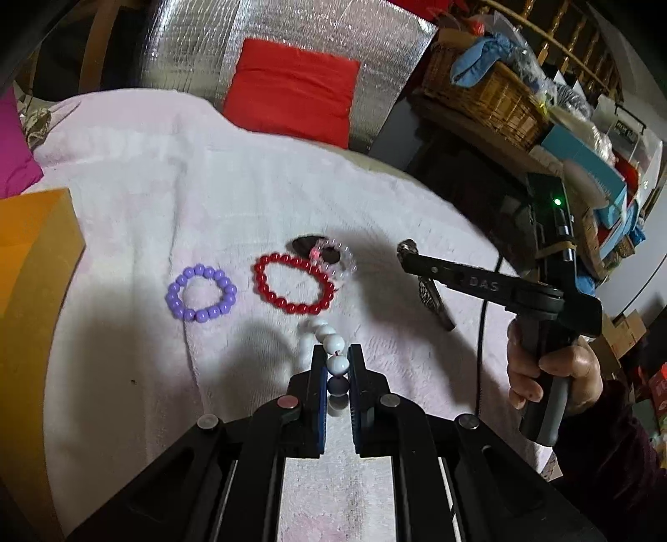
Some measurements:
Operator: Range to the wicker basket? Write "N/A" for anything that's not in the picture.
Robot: 18.3 inches
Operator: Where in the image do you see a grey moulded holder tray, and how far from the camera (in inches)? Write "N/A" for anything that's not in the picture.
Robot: N/A
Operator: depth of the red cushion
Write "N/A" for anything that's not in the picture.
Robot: 22.8 inches
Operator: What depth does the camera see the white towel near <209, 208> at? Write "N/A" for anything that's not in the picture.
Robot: 9.6 inches
